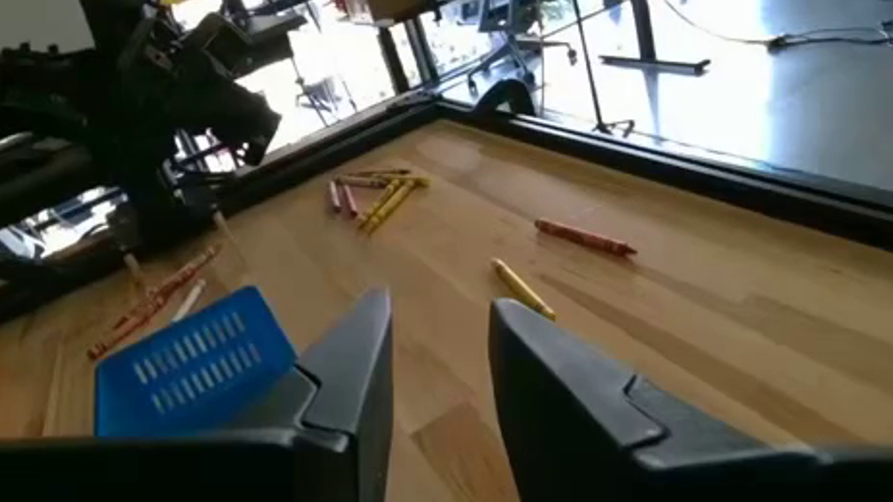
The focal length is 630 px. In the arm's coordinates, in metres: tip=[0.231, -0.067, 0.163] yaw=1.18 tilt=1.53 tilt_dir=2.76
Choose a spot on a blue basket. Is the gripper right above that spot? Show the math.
Blue basket: pixel (178, 383)
Going straight down, the gripper lands: below the image
Gap right in the image ~ -0.214 m
Gap up in the image ~ 0.250 m
Image right, in the arm's axes = (cos(yaw), sin(yaw)) = (cos(1.18), sin(1.18)) = (0.381, 0.925)
Image up, in the arm's axes = (-sin(yaw), cos(yaw)) = (-0.925, 0.381)
Move = gap right * image right + gap up * image up = -0.214 * (0.381, 0.925) + 0.250 * (-0.925, 0.381) = (-0.313, -0.103) m
New position = tip + move = (0.231, -0.067) + (-0.313, -0.103) = (-0.082, -0.170) m
Length of the move = sqrt((-0.313)**2 + (-0.103)**2) = 0.330 m
Lined up (within 0.02 m)? 0.330 >= 0.02, so no
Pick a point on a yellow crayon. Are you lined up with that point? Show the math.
Yellow crayon: pixel (504, 273)
Going straight down, the gripper lands: below the image
Gap right in the image ~ 0.016 m
Gap up in the image ~ 0.304 m
Image right, in the arm's axes = (cos(yaw), sin(yaw)) = (cos(1.18), sin(1.18)) = (0.381, 0.925)
Image up, in the arm's axes = (-sin(yaw), cos(yaw)) = (-0.925, 0.381)
Move = gap right * image right + gap up * image up = 0.016 * (0.381, 0.925) + 0.304 * (-0.925, 0.381) = (-0.275, 0.131) m
New position = tip + move = (0.231, -0.067) + (-0.275, 0.131) = (-0.044, 0.064) m
Length of the move = sqrt((-0.275)**2 + 0.131**2) = 0.305 m
Lined up (within 0.02 m)? 0.305 >= 0.02, so no
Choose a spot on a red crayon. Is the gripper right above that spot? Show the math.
Red crayon: pixel (560, 230)
Going straight down, the gripper lands: below the image
Gap right in the image ~ 0.066 m
Gap up in the image ~ 0.342 m
Image right, in the arm's axes = (cos(yaw), sin(yaw)) = (cos(1.18), sin(1.18)) = (0.381, 0.925)
Image up, in the arm's axes = (-sin(yaw), cos(yaw)) = (-0.925, 0.381)
Move = gap right * image right + gap up * image up = 0.066 * (0.381, 0.925) + 0.342 * (-0.925, 0.381) = (-0.291, 0.191) m
New position = tip + move = (0.231, -0.067) + (-0.291, 0.191) = (-0.060, 0.124) m
Length of the move = sqrt((-0.291)**2 + 0.191**2) = 0.348 m
Lined up (within 0.02 m)? 0.348 >= 0.02, so no
